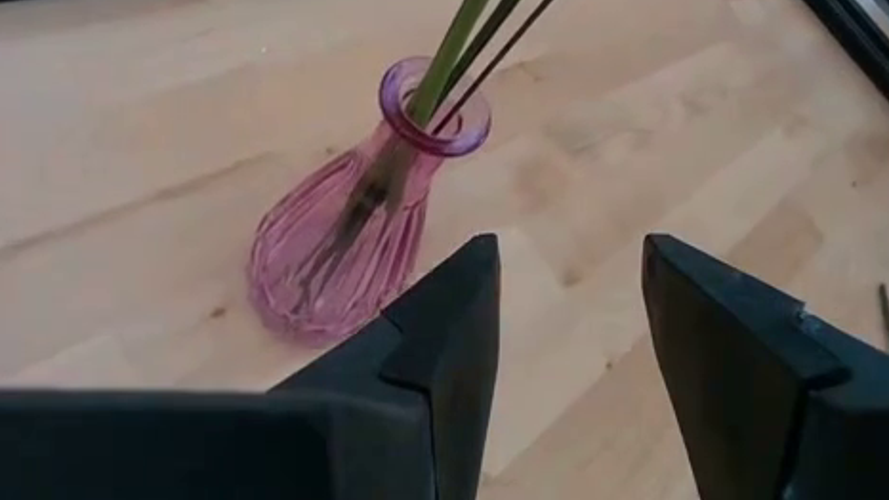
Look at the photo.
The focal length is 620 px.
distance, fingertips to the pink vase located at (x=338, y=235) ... 14 centimetres
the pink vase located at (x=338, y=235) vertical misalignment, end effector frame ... 5 centimetres down
